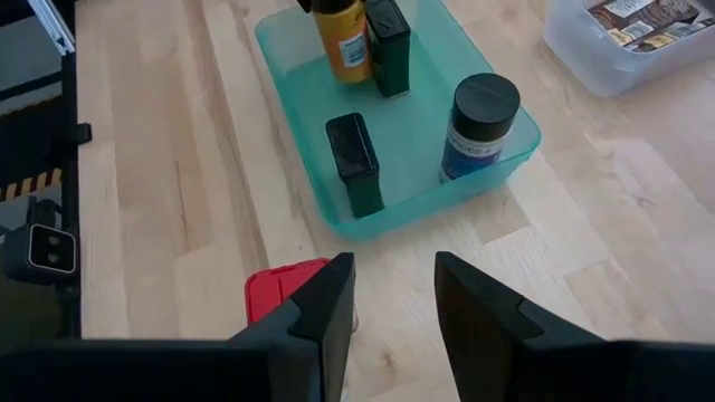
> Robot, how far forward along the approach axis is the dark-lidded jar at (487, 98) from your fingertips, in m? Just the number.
0.161
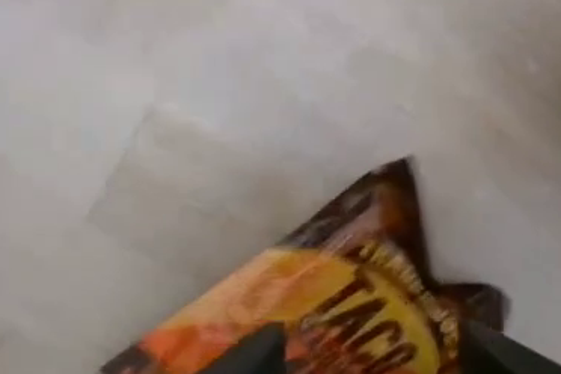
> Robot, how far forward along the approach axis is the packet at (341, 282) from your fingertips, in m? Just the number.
0.036
